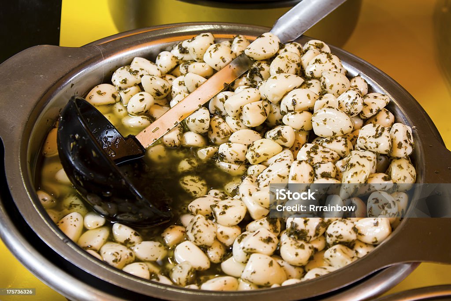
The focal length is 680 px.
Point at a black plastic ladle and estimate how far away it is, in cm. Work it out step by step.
Pixel: (105, 171)
Edge pixels: (62, 111), (154, 224)
Size in the image = √((154 - 62)² + (224 - 111)²) = 146 px
Real size ≈ 9.0 cm
Depth = focal length × real size / size in the image = 680 × 9.0 / 146 = 41.9 cm
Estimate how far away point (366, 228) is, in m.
0.41
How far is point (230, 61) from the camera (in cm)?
51.3
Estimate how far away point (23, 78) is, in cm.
48.0
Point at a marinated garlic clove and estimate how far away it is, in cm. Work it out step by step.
Pixel: (263, 270)
Edge pixels: (245, 267), (286, 276)
Size in the image = √((286 - 245)² + (276 - 267)²) = 42 px
Real size ≈ 2.4 cm
Depth = focal length × real size / size in the image = 680 × 2.4 / 42 = 38.9 cm
